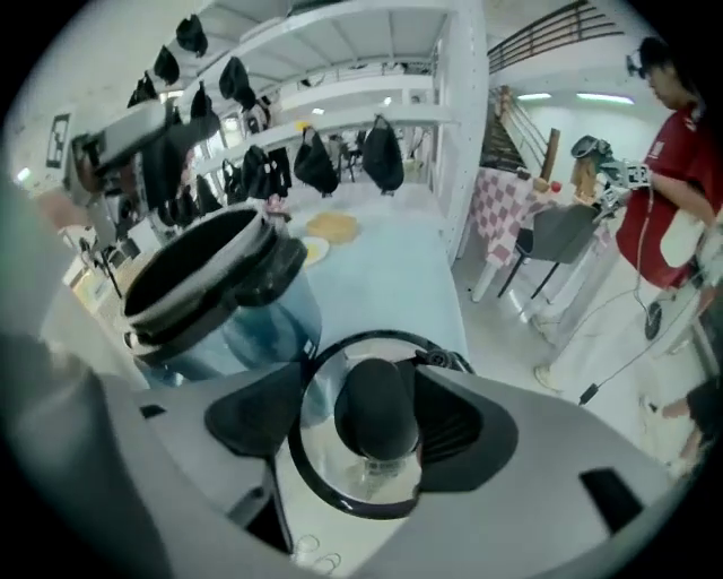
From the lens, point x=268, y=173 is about 59 cm away.
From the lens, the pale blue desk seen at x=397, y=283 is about 38 cm away.
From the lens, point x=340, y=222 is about 57 cm away.
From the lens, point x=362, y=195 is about 93 cm away.
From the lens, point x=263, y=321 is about 15 cm away.
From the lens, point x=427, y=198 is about 86 cm away.
